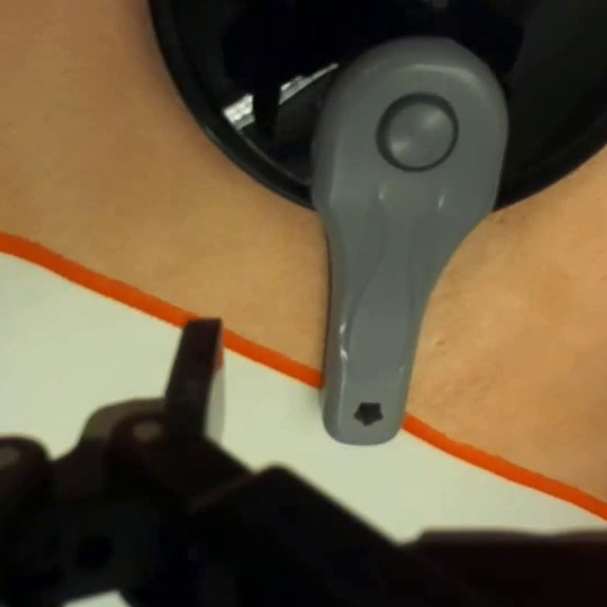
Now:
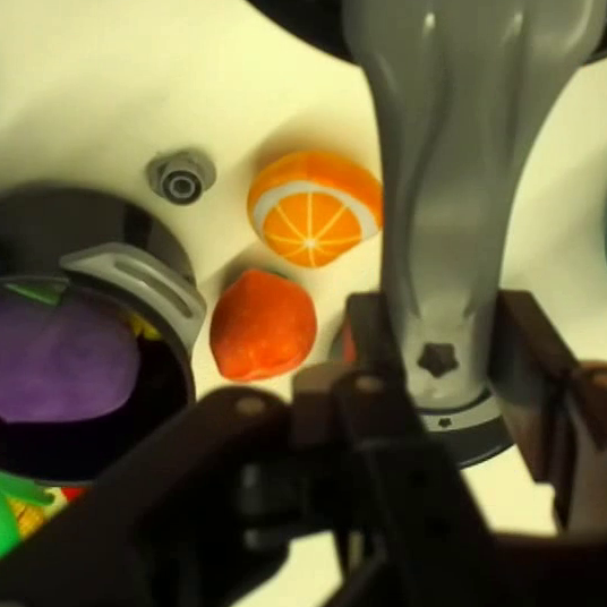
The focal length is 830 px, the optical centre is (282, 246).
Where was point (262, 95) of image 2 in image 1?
hidden
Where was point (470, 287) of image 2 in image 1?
moved
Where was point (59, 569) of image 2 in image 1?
on the gripper
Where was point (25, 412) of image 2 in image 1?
out of view
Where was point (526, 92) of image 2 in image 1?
moved
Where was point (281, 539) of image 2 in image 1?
on the gripper
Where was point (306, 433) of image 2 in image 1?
on the gripper
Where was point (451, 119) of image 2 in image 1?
moved
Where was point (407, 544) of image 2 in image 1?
on the gripper
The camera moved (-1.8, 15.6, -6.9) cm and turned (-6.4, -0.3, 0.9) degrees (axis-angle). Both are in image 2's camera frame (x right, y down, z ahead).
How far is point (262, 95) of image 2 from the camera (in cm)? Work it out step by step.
In image 1: hidden, so can't triangulate
Depth by eye ≈ 36.2 cm
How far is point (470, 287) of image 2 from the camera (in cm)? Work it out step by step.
In image 1: it moved, so can't triangulate
Depth by eye ≈ 16.1 cm
